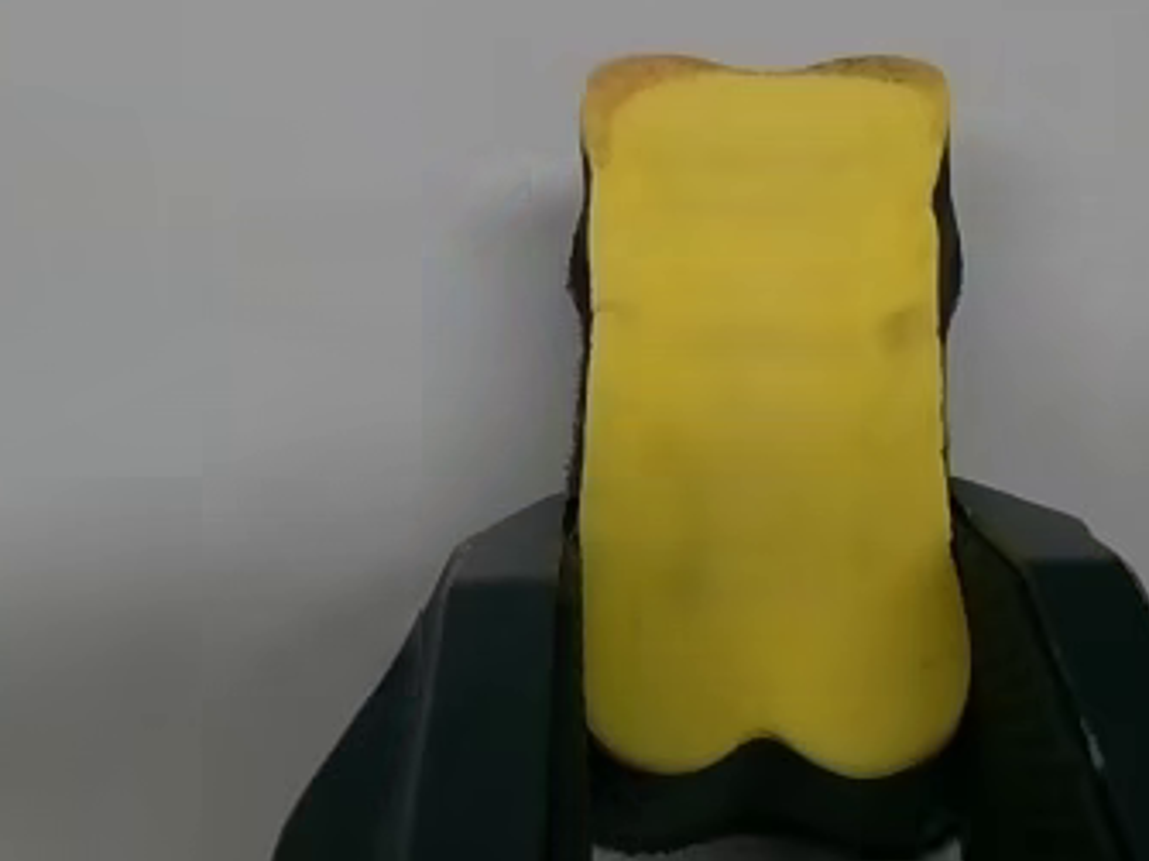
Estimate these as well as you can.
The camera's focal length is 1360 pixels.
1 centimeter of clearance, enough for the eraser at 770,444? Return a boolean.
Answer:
false
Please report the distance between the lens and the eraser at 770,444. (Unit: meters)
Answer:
0.094 meters
